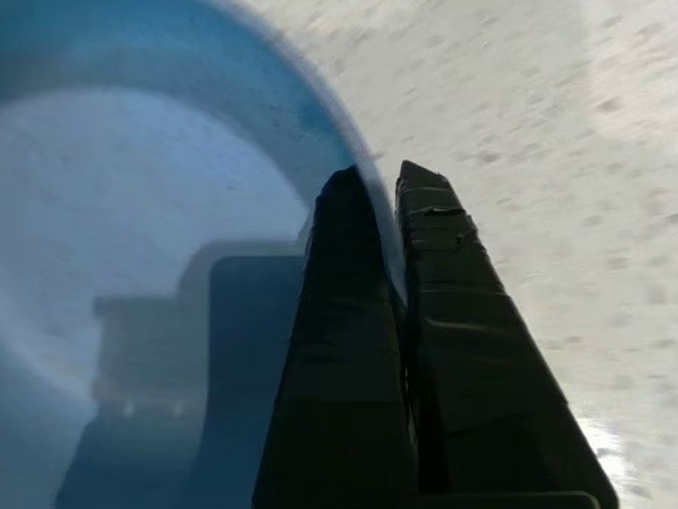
**Of point (330, 43) and point (675, 469), which sits deeper in the scene?**
point (330, 43)

**Range to the pale speckled counter at (630, 103), in centimeters? Leave out the unit.**
17.5

**What is the direct line distance between point (330, 43) and point (668, 22), in centimeters? Leave out the unit.**
9.5

**Say the depth of point (567, 220). Use centimeters. Leave out the unit.**
17.4

**How far away from the viewer does point (502, 62) sit, in centimeters? Leave out the unit.**
18.2

